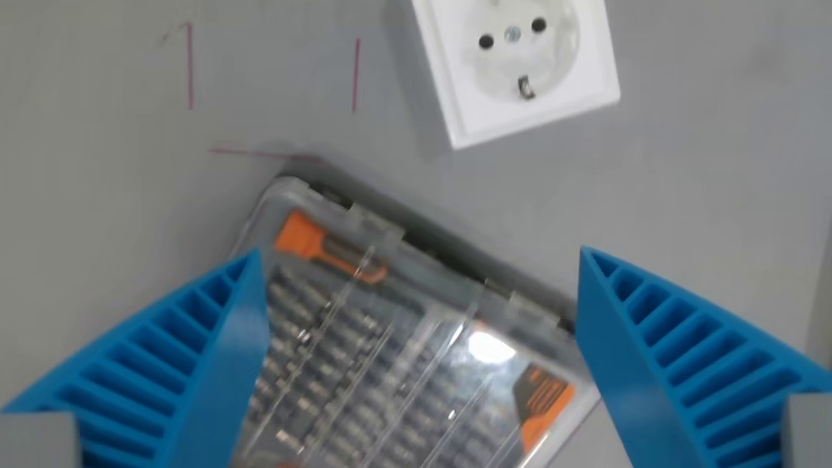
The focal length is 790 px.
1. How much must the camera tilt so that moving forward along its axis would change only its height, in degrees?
21
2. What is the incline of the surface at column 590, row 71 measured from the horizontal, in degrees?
3
